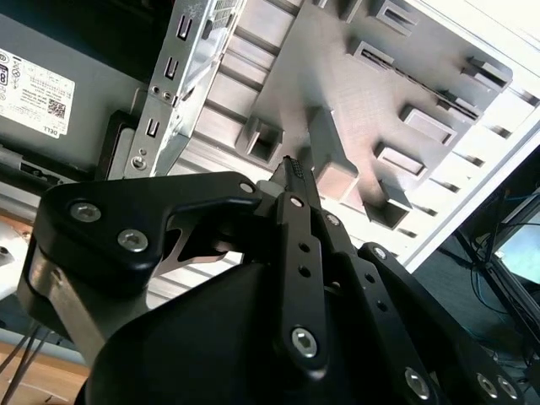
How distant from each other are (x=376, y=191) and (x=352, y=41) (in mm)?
173

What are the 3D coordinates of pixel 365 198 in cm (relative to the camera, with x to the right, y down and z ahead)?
(11.8, -0.1, 40.9)

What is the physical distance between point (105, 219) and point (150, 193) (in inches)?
0.67

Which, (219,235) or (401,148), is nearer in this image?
(219,235)

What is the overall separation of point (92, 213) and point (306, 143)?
0.314 m

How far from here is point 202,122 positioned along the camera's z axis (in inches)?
14.62

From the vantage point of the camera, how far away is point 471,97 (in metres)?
0.338

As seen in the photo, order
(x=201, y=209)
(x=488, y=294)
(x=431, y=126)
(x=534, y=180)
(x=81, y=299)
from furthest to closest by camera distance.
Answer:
1. (x=488, y=294)
2. (x=534, y=180)
3. (x=431, y=126)
4. (x=201, y=209)
5. (x=81, y=299)

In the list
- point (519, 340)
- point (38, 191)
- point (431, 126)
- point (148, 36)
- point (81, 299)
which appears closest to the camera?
point (81, 299)

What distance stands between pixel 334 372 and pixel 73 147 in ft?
0.718

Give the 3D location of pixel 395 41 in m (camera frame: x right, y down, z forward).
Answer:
(0.120, -0.150, 0.314)

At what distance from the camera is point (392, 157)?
36.7 centimetres

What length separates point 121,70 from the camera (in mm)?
195

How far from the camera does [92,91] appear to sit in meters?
0.200

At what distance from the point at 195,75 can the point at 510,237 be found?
1.478 metres

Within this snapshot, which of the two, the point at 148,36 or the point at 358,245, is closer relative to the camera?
the point at 148,36

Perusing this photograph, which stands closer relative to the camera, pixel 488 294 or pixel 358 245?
pixel 358 245

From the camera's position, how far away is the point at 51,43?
0.187 metres

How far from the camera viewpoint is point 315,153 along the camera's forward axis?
0.949 ft

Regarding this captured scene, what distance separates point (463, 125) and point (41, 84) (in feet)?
1.240

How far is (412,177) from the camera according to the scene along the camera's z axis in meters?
0.390

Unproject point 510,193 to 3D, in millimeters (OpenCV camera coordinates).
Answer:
(870, -22, 1189)

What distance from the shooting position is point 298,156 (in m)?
0.382
